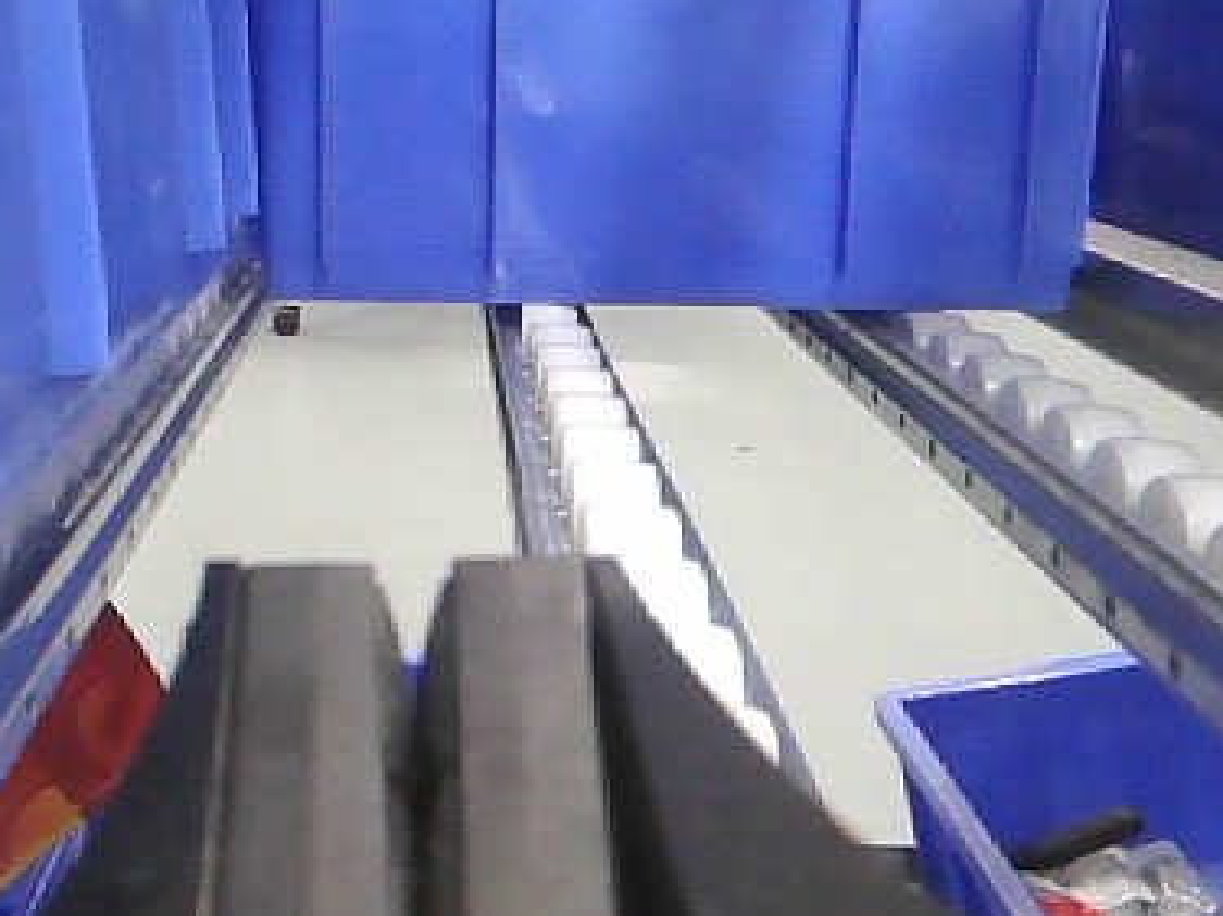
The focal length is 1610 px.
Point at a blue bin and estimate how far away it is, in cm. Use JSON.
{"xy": [706, 79], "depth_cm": 62.1}
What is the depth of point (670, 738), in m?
0.089
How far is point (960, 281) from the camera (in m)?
0.622
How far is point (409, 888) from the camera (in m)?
0.083
